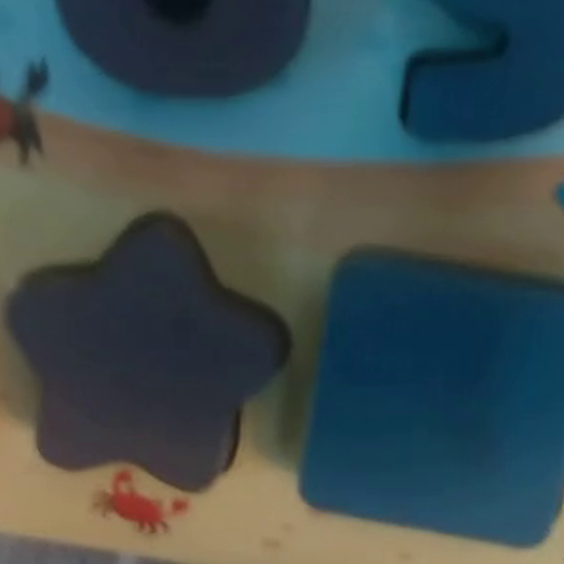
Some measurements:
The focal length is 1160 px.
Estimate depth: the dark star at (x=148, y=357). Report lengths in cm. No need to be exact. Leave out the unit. 14
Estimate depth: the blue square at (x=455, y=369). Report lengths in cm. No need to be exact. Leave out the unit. 14
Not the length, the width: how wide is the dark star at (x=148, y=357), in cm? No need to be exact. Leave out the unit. 3
